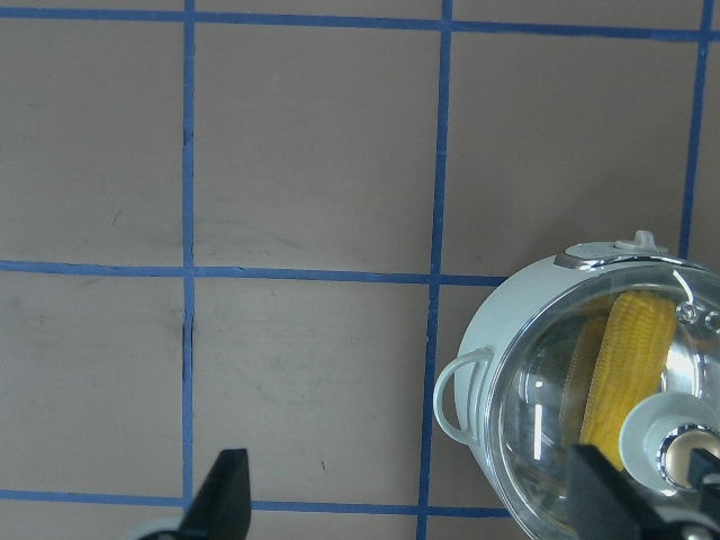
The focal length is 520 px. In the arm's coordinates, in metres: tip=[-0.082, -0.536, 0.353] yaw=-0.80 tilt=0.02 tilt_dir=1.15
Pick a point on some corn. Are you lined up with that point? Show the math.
Corn: pixel (641, 321)
Going straight down, the gripper lands at: (378, 299)
Gap right in the picture: about 0.211 m
Gap up in the picture: about -0.007 m
Picture right, in the arm's axes = (cos(yaw), sin(yaw)) = (cos(-0.80), sin(-0.80)) = (0.697, -0.717)
Picture up, in the arm's axes = (-sin(yaw), cos(yaw)) = (0.717, 0.697)
Move = gap right * picture right + gap up * picture up = 0.211 * (0.697, -0.717) + (-0.007) * (0.717, 0.697) = (0.142, -0.156) m
Goal = tip + move = (-0.082, -0.536) + (0.142, -0.156) = (0.060, -0.692) m
Distance to move = sqrt(0.142^2 + (-0.156)^2) = 0.211 m
Lined up (within 0.02 m)? 0.211 >= 0.02, so no
